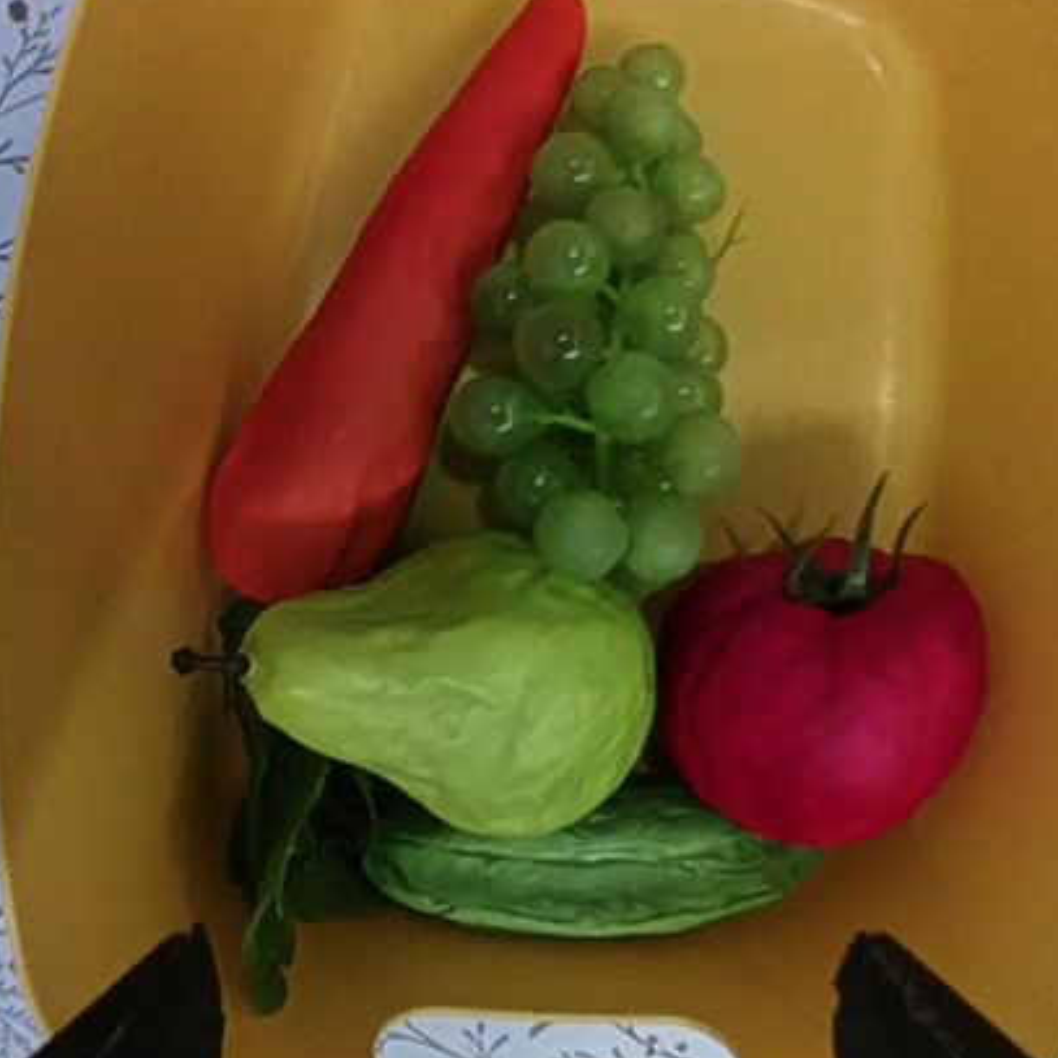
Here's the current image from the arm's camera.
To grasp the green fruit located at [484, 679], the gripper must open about 0.074 m.
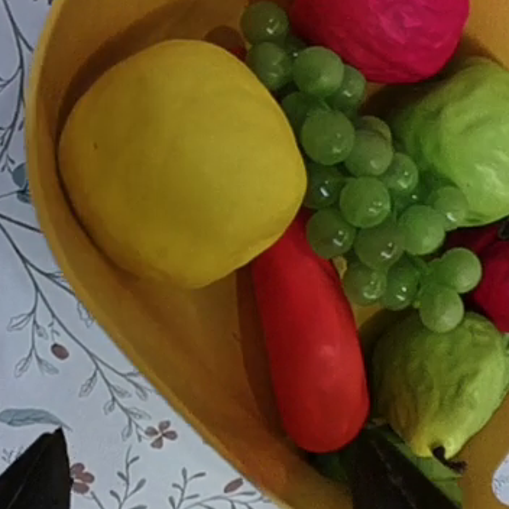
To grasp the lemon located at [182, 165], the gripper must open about 0.065 m.
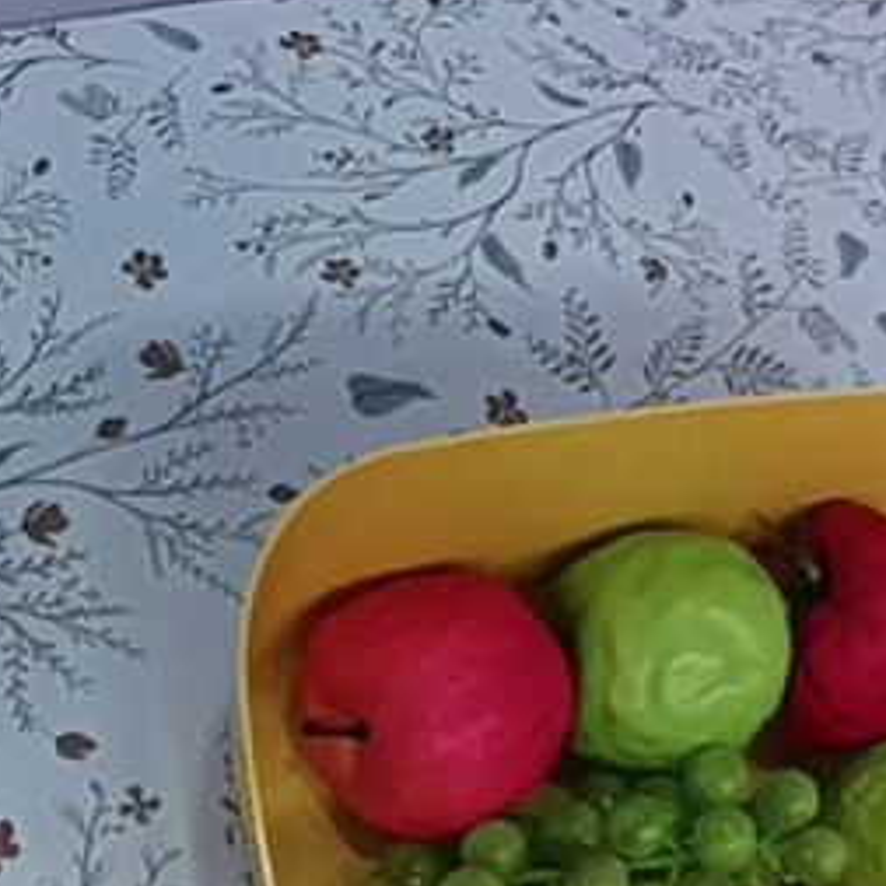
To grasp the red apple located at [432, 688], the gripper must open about 0.076 m.
